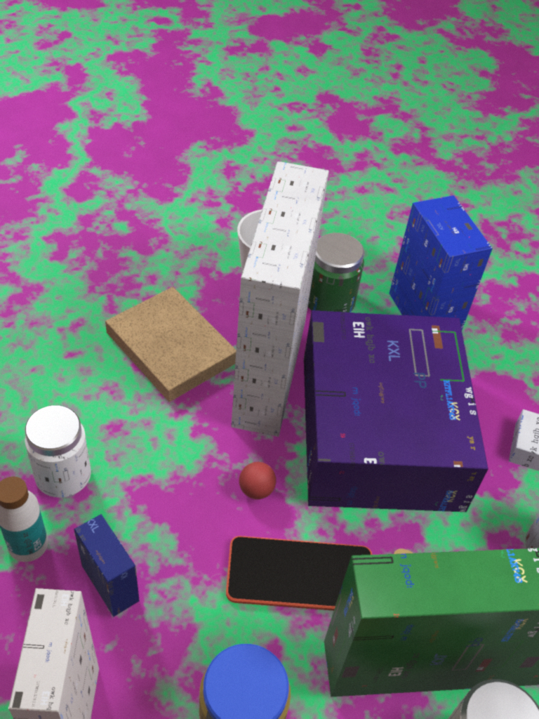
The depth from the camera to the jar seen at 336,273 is 1099 millimeters.
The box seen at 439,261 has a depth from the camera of 1042 millimeters.
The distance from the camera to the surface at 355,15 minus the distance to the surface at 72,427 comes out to 803 millimeters.
